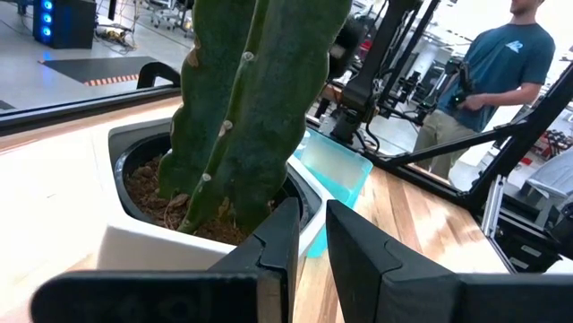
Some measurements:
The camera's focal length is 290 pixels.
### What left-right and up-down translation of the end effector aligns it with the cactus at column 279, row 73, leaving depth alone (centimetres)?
left 1.4 and up 4.9

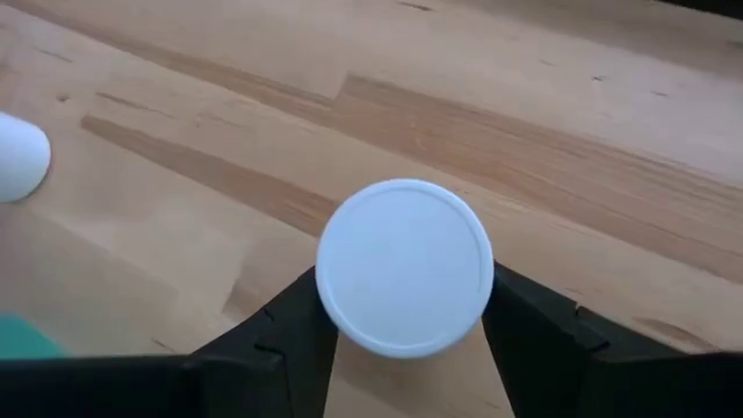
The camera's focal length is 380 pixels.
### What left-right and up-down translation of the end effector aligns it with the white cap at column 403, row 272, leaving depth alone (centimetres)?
left 0.5 and up 1.7

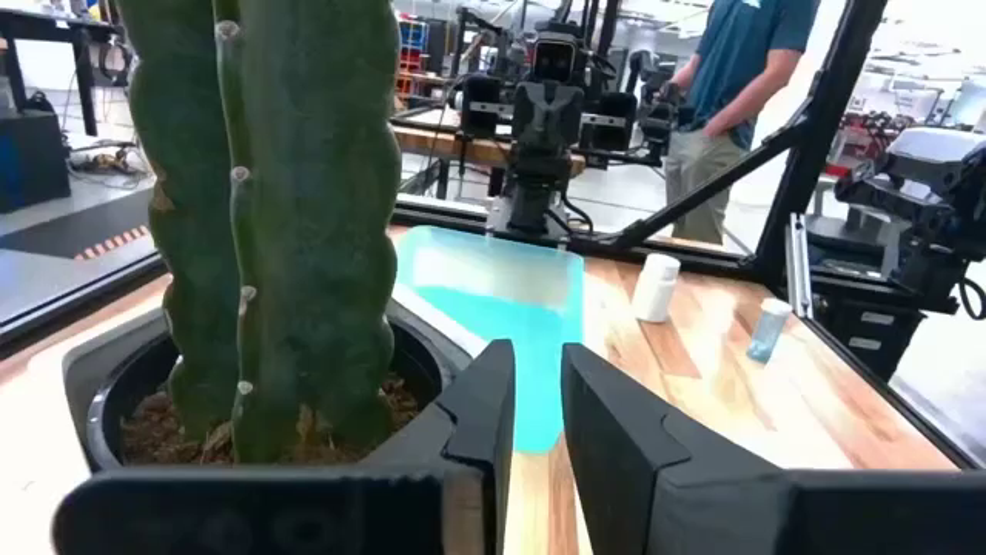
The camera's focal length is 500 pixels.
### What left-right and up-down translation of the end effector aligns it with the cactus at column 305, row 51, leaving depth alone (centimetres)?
left 5.8 and up 6.7

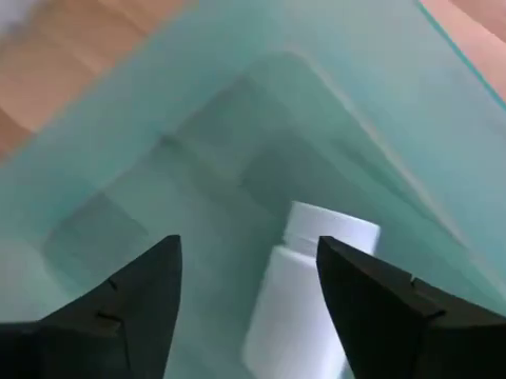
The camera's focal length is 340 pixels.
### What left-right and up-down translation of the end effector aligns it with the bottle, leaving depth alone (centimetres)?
right 1.9 and down 5.5

